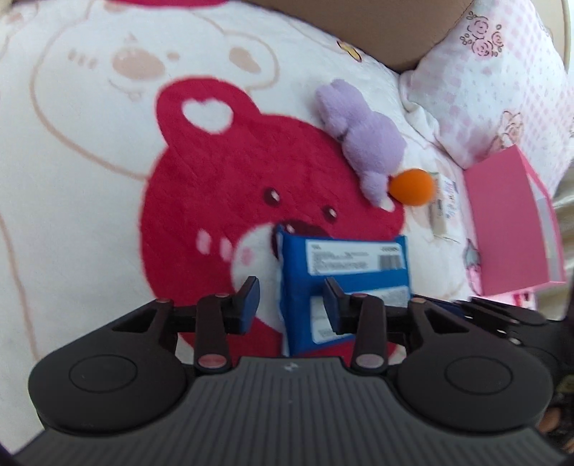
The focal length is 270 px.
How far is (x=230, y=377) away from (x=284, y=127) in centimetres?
19.6

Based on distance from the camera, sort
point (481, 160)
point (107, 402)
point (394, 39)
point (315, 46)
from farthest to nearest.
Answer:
point (481, 160), point (394, 39), point (315, 46), point (107, 402)

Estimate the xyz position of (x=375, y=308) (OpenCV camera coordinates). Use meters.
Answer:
(0.031, 0.032, 0.091)

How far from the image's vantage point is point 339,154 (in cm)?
23.4

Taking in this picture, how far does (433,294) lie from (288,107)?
0.776 ft

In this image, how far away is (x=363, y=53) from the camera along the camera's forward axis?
323mm

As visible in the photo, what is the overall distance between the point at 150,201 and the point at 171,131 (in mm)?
54

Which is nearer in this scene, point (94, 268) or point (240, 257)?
point (94, 268)

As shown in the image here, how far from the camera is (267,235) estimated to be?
0.18 m

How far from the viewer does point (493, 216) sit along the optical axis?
306mm

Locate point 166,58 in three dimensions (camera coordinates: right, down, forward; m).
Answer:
(-0.104, -0.138, 0.179)

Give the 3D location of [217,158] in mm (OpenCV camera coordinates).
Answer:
(-50, -43, 177)

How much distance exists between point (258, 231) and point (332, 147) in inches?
4.30

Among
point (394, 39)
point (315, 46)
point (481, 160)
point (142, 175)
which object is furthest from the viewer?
point (481, 160)

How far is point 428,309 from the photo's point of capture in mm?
86

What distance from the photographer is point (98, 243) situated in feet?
0.41

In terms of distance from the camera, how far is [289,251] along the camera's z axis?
16.5cm

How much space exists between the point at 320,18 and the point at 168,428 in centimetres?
38.5

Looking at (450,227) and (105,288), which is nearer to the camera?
(105,288)

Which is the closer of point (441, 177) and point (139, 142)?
point (139, 142)

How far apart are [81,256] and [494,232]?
44.8 cm

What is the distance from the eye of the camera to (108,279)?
0.396 feet

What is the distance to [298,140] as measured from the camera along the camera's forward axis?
8.49 inches
